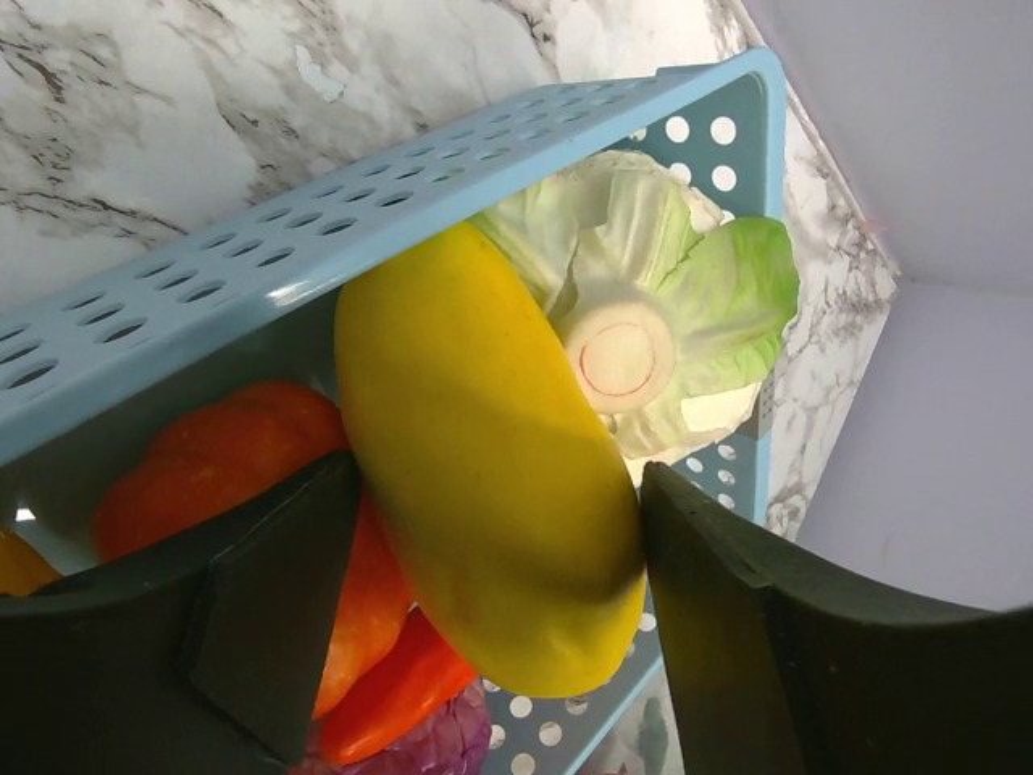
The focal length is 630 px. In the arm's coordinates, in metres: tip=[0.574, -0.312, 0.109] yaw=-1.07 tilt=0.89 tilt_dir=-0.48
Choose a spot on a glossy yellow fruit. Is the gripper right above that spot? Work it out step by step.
Glossy yellow fruit: pixel (496, 475)
Going straight down, the gripper lands at: (493, 474)
Gap right in the picture ≈ -0.017 m
Gap up in the picture ≈ 0.015 m
Picture right, in the arm's axes = (cos(yaw), sin(yaw)) = (cos(-1.07), sin(-1.07)) = (0.480, -0.877)
Picture up, in the arm's axes = (-sin(yaw), cos(yaw)) = (0.877, 0.480)
Move = gap right * picture right + gap up * picture up = -0.017 * (0.480, -0.877) + 0.015 * (0.877, 0.480) = (0.005, 0.022) m
Target = tip + move = (0.574, -0.312) + (0.005, 0.022) = (0.579, -0.290) m
Distance to move = sqrt(0.005^2 + 0.022^2) = 0.023 m
Lined up (within 0.02 m)? 0.023 >= 0.02, so no
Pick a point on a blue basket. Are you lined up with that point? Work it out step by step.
Blue basket: pixel (105, 359)
Going straight down, the gripper lands at: (493, 474)
Gap right in the picture ≈ -0.069 m
Gap up in the picture ≈ 0.048 m
Picture right, in the arm's axes = (cos(yaw), sin(yaw)) = (cos(-1.07), sin(-1.07)) = (0.480, -0.877)
Picture up, in the arm's axes = (-sin(yaw), cos(yaw)) = (0.877, 0.480)
Move = gap right * picture right + gap up * picture up = -0.069 * (0.480, -0.877) + 0.048 * (0.877, 0.480) = (0.009, 0.084) m
Target = tip + move = (0.574, -0.312) + (0.009, 0.084) = (0.583, -0.228) m
Distance to move = sqrt(0.009^2 + 0.084^2) = 0.084 m
Lined up (within 0.02 m)? 0.084 >= 0.02, so no
